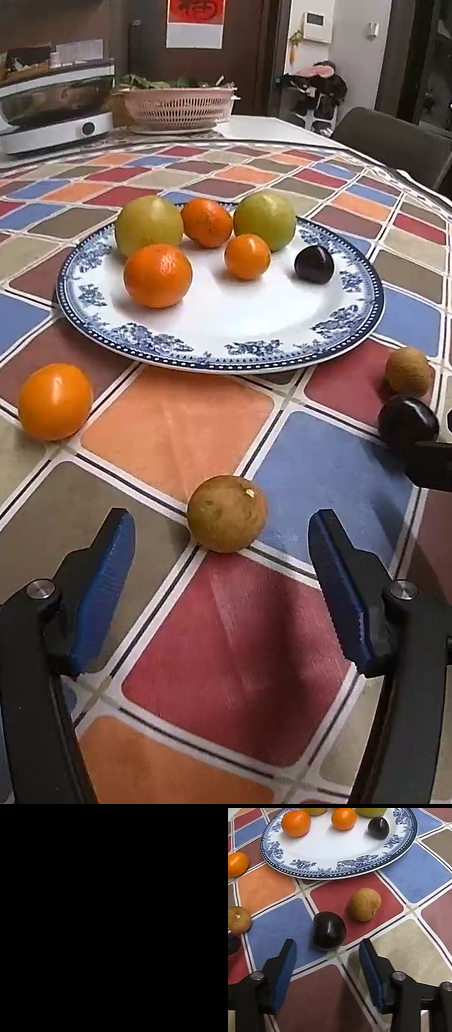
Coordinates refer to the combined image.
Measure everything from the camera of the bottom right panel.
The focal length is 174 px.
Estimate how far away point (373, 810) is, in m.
0.208
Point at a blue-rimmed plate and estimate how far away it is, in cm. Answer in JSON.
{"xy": [339, 871], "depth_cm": 16.6}
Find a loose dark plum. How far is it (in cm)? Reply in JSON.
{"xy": [329, 930], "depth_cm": 12.5}
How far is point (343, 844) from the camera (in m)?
0.202
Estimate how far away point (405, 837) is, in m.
0.177
